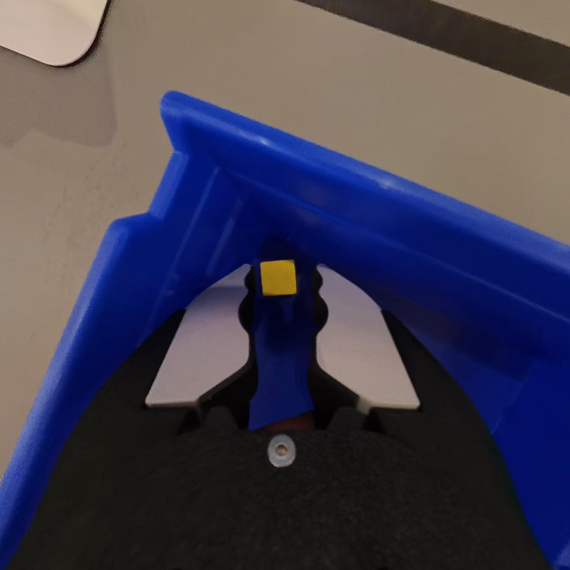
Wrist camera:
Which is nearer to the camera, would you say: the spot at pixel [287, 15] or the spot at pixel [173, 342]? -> The spot at pixel [173, 342]
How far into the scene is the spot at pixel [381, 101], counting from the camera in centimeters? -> 15.0 centimetres
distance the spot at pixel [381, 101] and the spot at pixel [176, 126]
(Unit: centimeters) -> 14.6 centimetres
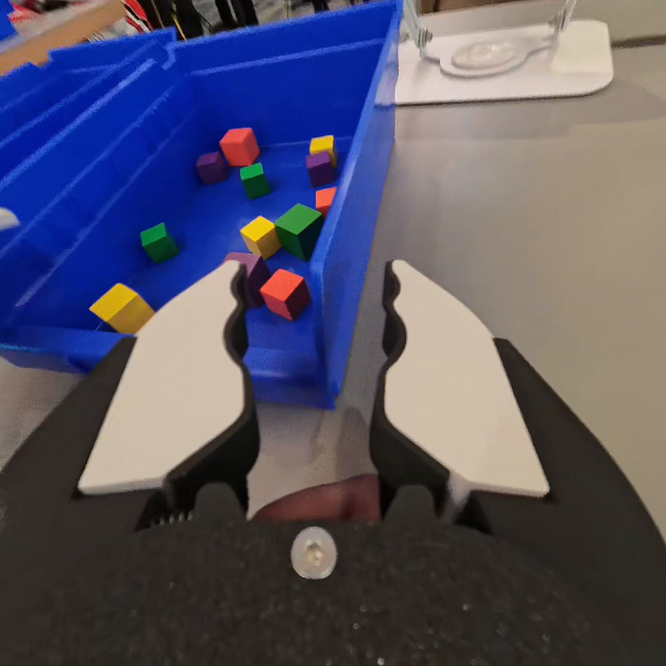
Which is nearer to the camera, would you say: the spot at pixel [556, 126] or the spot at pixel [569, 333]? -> The spot at pixel [569, 333]
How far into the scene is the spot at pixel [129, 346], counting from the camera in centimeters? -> 8.7 centimetres
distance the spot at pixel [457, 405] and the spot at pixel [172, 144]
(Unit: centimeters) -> 34.6 centimetres
